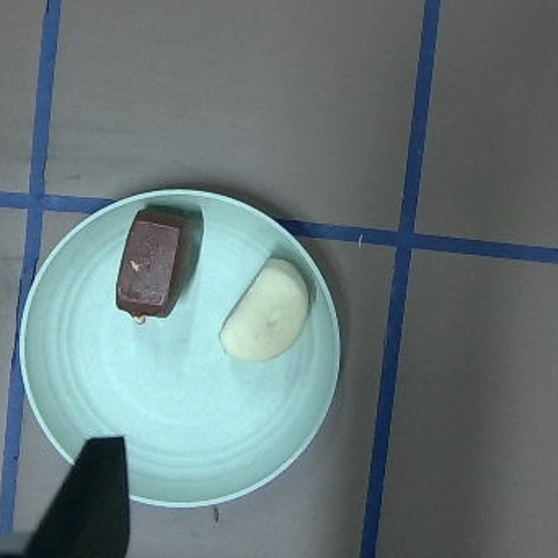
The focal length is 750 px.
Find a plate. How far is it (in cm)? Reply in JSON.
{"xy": [212, 425], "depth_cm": 49.1}
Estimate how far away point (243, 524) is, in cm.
49.9
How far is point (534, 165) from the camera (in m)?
0.489
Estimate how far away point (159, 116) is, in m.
0.489
